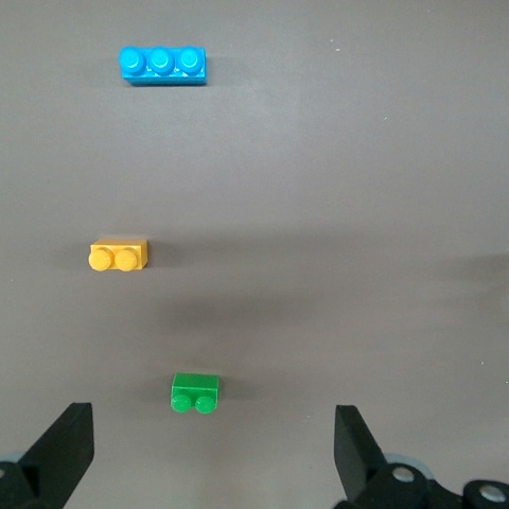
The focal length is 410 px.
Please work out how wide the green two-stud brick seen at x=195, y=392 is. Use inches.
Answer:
2.5 inches
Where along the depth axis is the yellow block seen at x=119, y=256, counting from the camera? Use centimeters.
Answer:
49.5 centimeters
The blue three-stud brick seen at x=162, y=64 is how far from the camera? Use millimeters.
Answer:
451 millimeters
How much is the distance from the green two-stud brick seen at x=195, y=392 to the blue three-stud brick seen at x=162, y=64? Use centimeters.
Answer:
41.1 centimeters
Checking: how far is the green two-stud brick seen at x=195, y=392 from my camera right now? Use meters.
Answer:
0.557 meters
